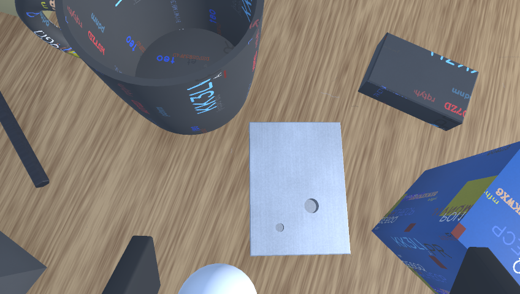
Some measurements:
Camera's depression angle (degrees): 76
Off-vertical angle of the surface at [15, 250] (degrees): 0
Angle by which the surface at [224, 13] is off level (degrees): 86
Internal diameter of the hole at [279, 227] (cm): 0.5
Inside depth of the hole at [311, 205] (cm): 0.7
